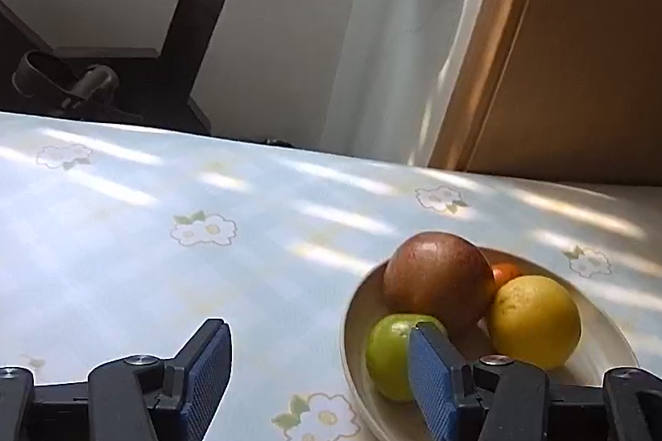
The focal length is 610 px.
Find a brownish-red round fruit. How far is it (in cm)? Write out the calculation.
Location: (441, 277)
Edges: (390, 259), (491, 299)
Size in pixels = √((491 − 390)² + (299 − 259)²) = 109 px
Physical size ≈ 6.5 cm
Distance = focal length × physical size ÷ size in pixels = 610 × 6.5 ÷ 109 = 36.4 cm
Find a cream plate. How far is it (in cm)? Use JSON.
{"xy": [602, 349], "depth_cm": 36.2}
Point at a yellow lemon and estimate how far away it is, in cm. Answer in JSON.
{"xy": [535, 323], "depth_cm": 32.3}
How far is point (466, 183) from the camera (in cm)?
52.7
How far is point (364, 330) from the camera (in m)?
0.339
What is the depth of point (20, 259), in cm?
34.7
